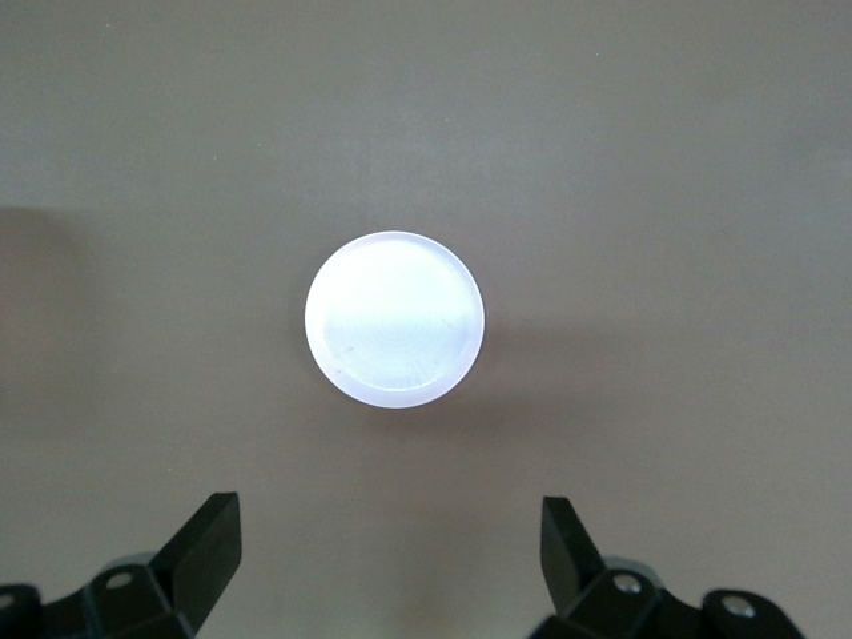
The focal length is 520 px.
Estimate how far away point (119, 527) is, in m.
0.593
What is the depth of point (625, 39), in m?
0.496
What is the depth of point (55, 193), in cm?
53.4
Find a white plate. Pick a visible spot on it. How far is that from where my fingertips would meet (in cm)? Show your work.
Where the fingertips would meet: at (395, 509), depth ≈ 16.4 cm
White plate: at (394, 316), depth ≈ 53.8 cm
Forward = object depth - fingertip depth = 53.8 - 16.4 = 37.4 cm
Right of the fingertips ≈ -2.5 cm
Down from the fingertips ≈ -6.5 cm
Distance = √(forward² + right² + down²) = √(37.4² + (-2.5)² + (-6.5)²) = 38.0 cm
